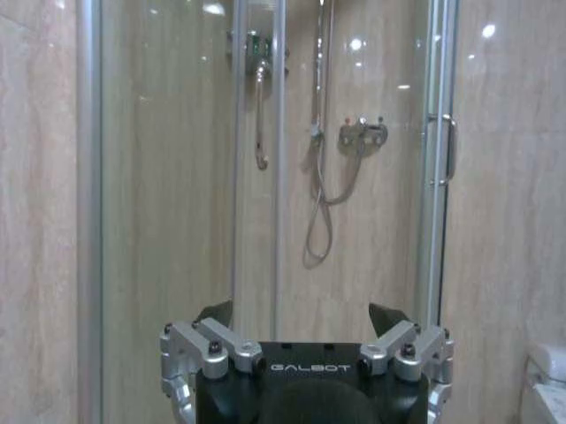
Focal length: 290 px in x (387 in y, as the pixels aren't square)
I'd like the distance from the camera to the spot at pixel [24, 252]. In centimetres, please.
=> 58.9 centimetres
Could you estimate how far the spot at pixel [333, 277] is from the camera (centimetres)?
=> 135.8 centimetres
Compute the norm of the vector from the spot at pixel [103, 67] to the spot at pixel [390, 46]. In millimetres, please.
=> 1118 millimetres
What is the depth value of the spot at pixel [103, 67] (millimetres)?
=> 713 millimetres
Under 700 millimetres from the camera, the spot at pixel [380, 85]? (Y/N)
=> N
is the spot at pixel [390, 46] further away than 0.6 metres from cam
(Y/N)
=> Y
